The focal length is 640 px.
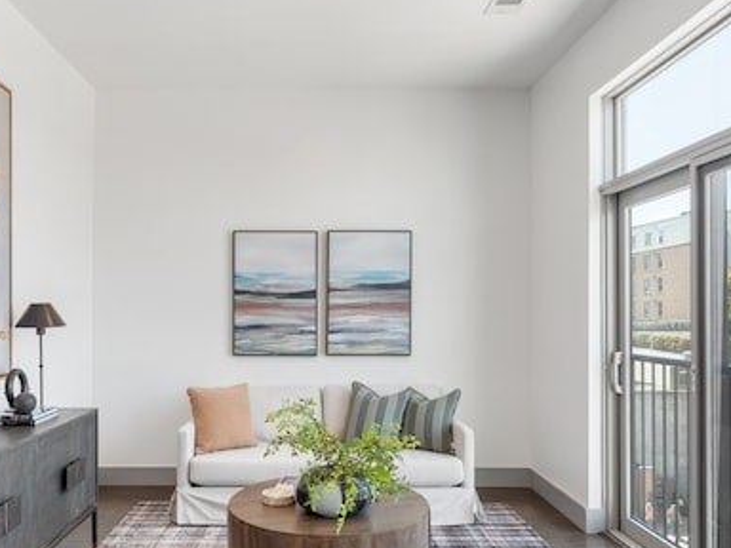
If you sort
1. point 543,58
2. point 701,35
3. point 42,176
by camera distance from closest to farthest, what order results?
point 701,35
point 42,176
point 543,58

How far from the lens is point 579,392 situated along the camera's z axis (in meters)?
4.15

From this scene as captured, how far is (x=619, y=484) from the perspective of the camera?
3940 mm

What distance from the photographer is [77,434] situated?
3.15 meters

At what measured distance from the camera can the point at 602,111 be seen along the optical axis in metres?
4.19

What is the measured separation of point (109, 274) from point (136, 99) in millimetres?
1377

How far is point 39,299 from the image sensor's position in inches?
149

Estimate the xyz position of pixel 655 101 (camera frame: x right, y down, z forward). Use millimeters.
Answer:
(1573, -930, 3712)

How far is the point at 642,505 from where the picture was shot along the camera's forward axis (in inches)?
147

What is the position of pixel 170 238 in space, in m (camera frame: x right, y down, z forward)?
(-1.52, -0.27, 4.85)

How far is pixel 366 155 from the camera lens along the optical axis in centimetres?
504

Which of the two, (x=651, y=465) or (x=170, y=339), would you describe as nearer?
(x=651, y=465)

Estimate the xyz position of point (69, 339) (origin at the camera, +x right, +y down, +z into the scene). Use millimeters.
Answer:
(-2063, 457, 4238)

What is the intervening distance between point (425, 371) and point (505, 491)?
3.54 feet

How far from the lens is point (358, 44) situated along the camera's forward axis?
4.21 m

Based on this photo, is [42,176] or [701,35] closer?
[701,35]

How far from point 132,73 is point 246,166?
104 centimetres

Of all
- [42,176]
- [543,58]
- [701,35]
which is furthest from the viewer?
[543,58]

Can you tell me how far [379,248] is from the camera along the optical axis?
16.2 ft

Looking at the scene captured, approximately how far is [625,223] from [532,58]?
137 cm

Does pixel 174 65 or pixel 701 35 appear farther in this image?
pixel 174 65

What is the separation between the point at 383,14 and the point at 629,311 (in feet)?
7.48

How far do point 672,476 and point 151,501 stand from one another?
329 centimetres
